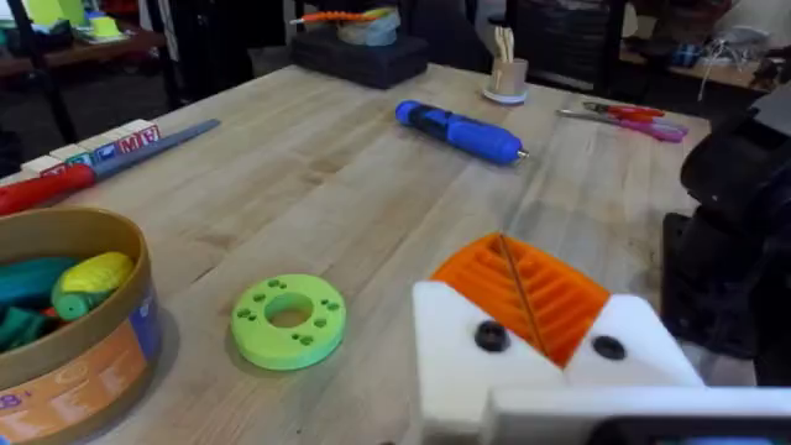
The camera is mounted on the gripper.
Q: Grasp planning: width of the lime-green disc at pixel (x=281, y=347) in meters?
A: around 0.085 m
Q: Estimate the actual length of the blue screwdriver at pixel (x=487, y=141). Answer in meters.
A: around 0.211 m
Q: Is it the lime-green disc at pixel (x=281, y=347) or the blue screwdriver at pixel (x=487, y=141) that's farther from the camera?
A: the blue screwdriver
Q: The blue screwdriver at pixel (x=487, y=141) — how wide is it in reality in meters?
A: around 0.042 m
